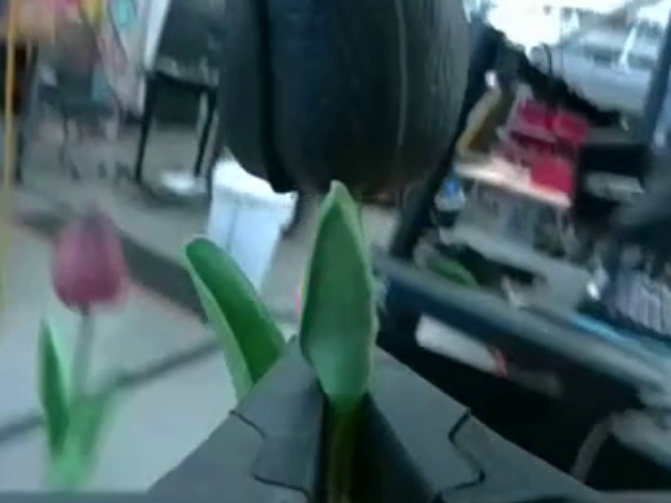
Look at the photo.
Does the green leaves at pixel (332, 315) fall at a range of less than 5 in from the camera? Yes.
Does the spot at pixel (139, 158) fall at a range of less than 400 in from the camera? Yes.
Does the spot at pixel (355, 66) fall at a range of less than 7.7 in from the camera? Yes.
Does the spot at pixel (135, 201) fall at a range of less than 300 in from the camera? Yes.
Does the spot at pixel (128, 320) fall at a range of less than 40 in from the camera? No.
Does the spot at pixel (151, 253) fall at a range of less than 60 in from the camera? No.
